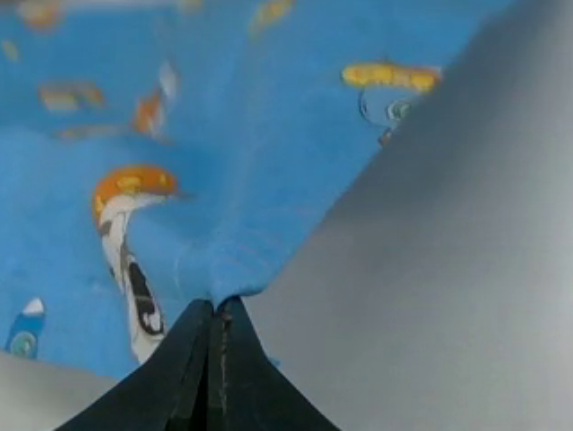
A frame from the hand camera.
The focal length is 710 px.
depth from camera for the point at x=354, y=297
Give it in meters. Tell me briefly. It's 0.372 m away.
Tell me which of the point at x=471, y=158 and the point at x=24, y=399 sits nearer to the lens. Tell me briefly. The point at x=471, y=158 sits closer.
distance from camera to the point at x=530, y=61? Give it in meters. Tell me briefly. About 0.370 m from the camera.
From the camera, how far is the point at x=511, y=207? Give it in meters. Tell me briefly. It's roughly 0.351 m from the lens.
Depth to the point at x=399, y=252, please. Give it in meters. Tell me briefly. 0.368 m.
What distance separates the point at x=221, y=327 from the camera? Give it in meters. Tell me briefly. 0.123 m or so.
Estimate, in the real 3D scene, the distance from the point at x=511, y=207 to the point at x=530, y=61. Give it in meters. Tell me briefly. Roughly 0.078 m.
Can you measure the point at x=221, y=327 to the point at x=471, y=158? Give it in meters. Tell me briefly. ~0.270 m
